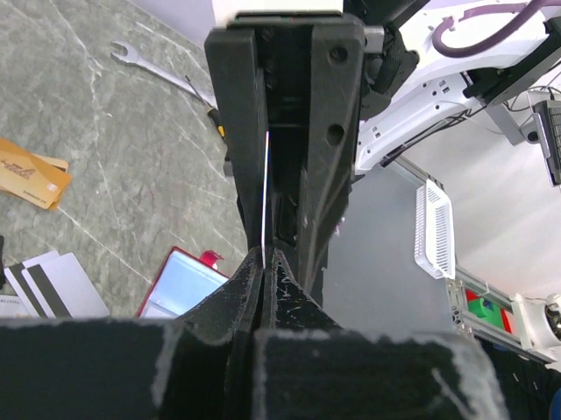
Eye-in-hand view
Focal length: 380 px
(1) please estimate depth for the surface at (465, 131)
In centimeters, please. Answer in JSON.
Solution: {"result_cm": 114.1}
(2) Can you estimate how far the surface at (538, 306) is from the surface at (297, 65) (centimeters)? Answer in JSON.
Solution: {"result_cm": 108.7}
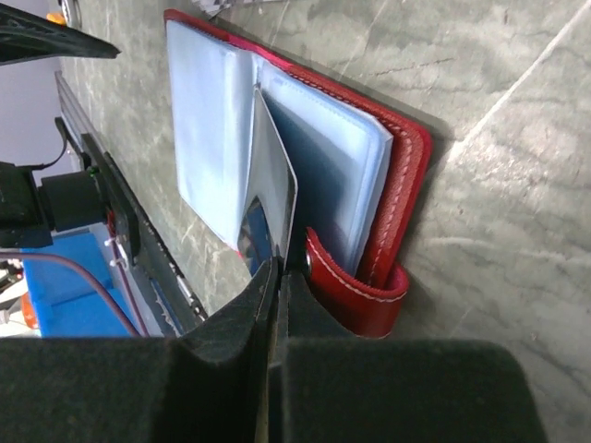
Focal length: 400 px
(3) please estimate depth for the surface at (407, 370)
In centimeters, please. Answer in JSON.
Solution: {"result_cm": 3.1}
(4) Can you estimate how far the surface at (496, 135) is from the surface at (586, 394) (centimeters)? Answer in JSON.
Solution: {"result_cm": 5.8}
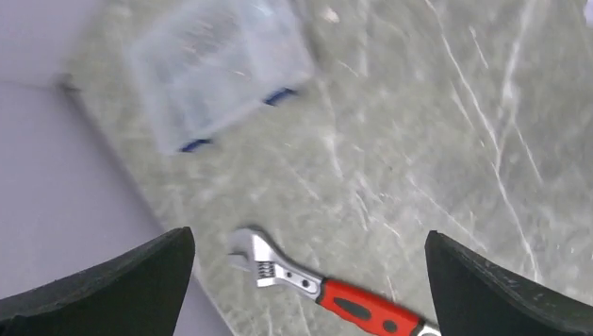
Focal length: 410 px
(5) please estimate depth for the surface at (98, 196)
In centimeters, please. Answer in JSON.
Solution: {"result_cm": 53.7}
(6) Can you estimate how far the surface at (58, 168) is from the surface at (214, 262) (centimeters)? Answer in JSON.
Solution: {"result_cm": 23.0}
